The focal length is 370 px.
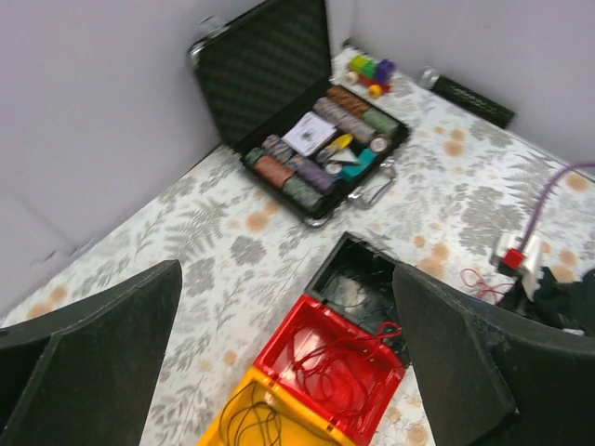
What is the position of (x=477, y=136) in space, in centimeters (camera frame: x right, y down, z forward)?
(39.2, -18.9, 75.8)

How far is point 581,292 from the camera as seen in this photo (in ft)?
1.202

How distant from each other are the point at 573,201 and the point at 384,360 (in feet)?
1.647

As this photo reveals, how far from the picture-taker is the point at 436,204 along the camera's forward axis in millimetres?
679

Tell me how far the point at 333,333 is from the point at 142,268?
1.112 ft

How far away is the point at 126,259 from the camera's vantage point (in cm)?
63.1

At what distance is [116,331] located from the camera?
9.5 cm

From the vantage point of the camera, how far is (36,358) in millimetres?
65

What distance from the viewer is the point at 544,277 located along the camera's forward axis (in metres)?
0.448

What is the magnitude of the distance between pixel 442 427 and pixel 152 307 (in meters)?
0.095

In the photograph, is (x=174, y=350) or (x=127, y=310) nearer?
(x=127, y=310)

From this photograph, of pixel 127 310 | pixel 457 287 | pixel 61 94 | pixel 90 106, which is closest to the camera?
pixel 127 310

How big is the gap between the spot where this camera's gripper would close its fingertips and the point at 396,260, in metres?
0.424

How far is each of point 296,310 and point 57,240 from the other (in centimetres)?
41.2

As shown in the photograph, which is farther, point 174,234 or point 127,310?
point 174,234

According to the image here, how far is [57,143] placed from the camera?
19.57 inches

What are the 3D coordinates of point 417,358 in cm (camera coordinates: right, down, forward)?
(4.3, 4.4, 12.2)

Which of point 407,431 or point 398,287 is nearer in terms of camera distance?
point 398,287

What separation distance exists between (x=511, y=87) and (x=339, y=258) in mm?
533

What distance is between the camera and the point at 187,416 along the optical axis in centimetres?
51.6

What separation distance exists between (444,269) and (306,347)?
0.270 m

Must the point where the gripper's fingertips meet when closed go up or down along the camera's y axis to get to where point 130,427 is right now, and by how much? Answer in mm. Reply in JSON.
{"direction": "down", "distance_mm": 40}

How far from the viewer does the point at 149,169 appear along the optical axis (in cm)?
65.5

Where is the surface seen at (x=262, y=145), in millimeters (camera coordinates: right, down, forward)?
(-53, -155, 697)

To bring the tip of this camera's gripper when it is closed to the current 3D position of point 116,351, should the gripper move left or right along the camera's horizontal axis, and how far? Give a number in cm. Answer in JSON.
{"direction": "left", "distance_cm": 4.5}

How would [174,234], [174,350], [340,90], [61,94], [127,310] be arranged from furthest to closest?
[340,90]
[174,234]
[174,350]
[61,94]
[127,310]

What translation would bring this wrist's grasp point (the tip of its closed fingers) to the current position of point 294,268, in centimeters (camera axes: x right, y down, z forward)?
(0.8, 5.4, 47.2)
